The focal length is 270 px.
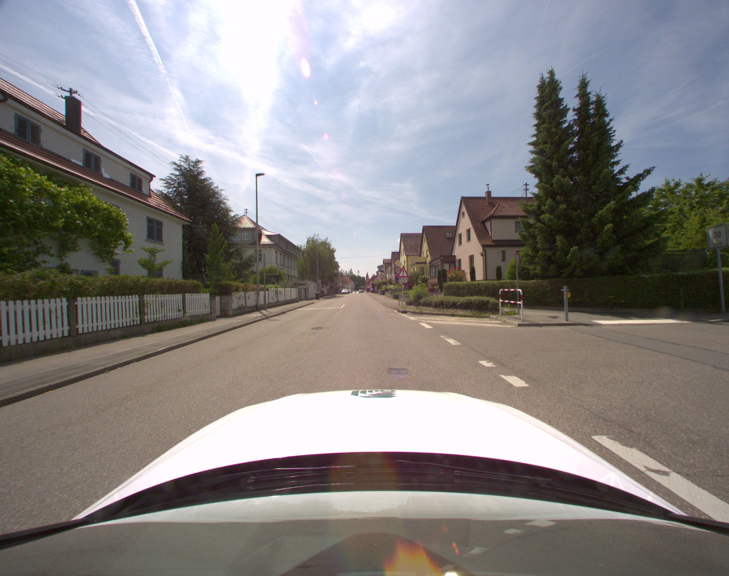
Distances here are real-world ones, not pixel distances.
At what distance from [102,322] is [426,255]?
41.4 metres

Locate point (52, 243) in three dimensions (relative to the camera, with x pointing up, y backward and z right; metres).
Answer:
(1.64, -10.59, -12.32)

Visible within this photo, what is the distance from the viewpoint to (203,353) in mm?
6929

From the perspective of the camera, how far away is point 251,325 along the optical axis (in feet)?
40.8

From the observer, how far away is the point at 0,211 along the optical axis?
345 inches

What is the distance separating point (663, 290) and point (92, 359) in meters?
19.4

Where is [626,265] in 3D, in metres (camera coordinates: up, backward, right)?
(0.95, -12.50, 11.77)

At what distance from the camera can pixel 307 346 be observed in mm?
7126

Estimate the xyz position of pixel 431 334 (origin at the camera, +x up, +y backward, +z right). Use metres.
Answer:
(-1.51, -8.60, 1.94)

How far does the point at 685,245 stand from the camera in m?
14.9

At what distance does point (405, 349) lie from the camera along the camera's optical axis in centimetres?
666

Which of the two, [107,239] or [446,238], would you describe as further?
[446,238]

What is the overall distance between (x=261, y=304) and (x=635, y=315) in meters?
21.5

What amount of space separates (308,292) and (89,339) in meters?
32.6

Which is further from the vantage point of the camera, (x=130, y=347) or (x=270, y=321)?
(x=270, y=321)

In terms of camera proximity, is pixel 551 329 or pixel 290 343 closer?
pixel 290 343

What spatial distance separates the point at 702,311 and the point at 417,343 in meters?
12.5

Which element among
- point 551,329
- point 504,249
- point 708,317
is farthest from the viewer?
point 504,249

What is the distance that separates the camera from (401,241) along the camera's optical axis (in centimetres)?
6309

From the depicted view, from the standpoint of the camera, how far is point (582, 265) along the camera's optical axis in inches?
502

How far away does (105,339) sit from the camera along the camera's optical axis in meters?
8.36

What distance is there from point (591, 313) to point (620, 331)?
4.37 metres

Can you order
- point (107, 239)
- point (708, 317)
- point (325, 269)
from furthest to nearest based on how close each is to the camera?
point (325, 269)
point (107, 239)
point (708, 317)
